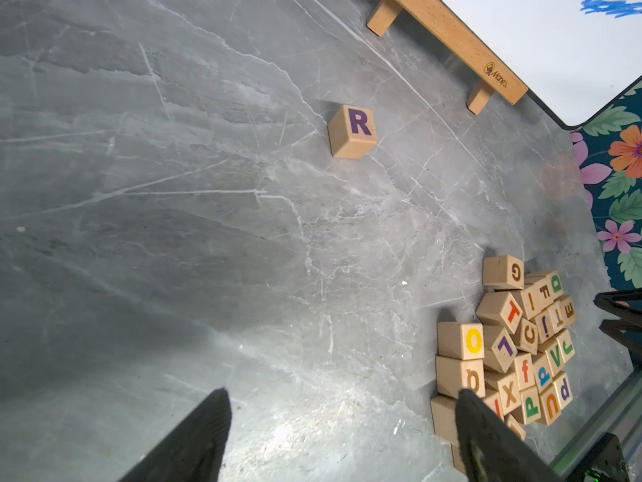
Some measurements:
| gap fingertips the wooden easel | 34 centimeters |
